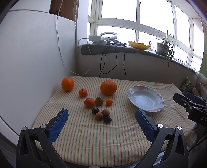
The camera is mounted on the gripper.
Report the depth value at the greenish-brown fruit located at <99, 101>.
296 mm

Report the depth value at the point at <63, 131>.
191 mm

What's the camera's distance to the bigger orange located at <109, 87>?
333 mm

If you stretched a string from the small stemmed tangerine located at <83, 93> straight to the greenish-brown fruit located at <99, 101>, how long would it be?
83 mm

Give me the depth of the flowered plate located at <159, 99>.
293 mm

